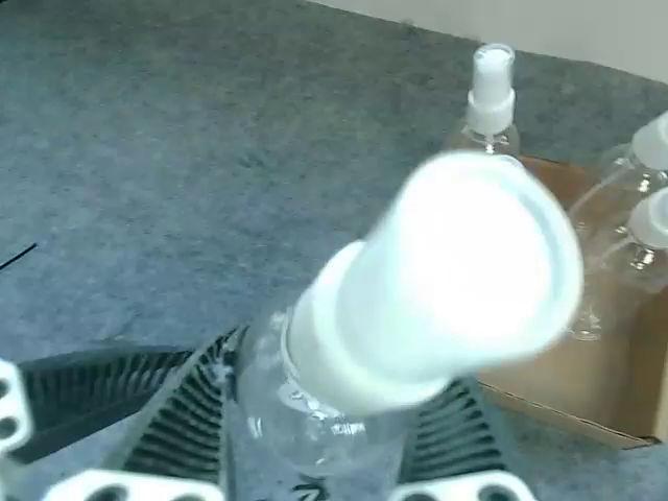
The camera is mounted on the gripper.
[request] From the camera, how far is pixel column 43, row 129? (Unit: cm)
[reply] The depth of pixel column 43, row 129 is 43.6 cm.
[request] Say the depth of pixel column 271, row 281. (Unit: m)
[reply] Pixel column 271, row 281 is at a depth of 0.333 m.
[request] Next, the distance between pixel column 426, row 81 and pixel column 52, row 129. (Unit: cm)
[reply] From pixel column 426, row 81 to pixel column 52, row 129 it is 34.3 cm.
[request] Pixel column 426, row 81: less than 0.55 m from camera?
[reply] yes
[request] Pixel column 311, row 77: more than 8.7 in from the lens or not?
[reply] yes
